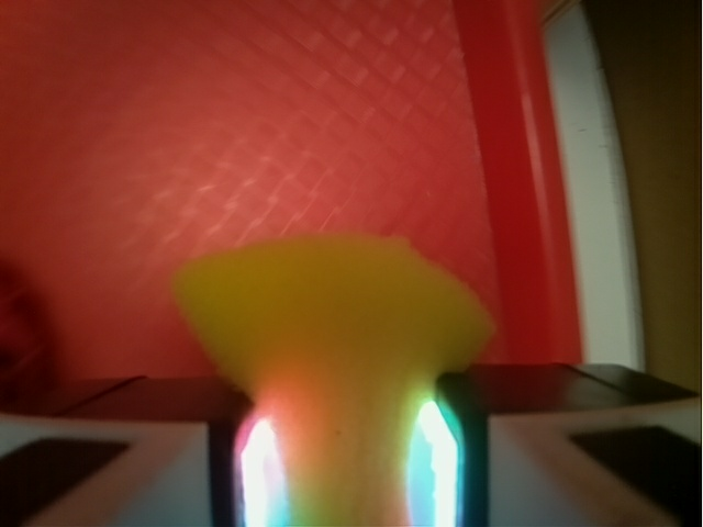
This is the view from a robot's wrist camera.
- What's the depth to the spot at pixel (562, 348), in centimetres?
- about 11.6 cm
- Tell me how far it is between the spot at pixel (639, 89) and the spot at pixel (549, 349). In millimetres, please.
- about 104 mm
